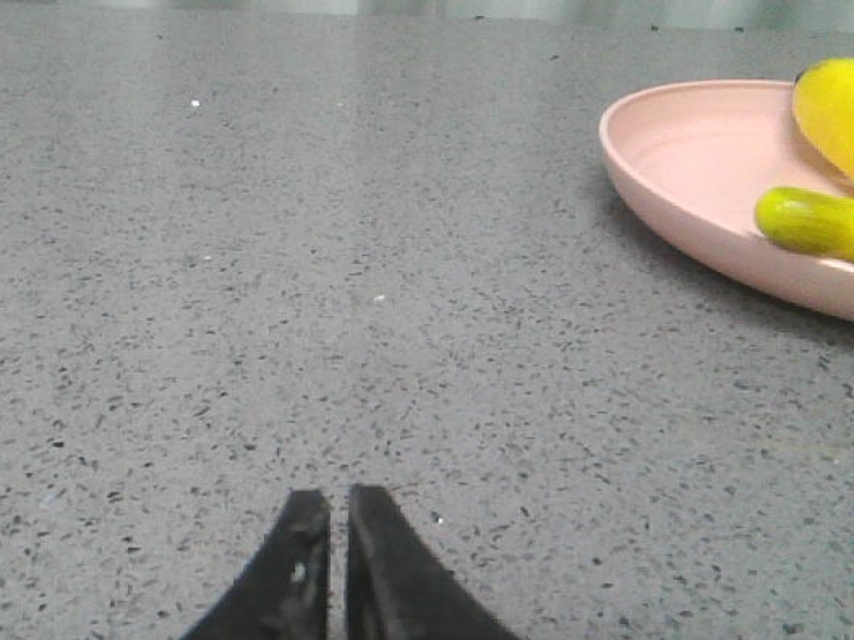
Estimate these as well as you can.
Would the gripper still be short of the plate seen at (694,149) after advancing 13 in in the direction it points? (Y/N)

N

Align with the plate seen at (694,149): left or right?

From what I can see, right.

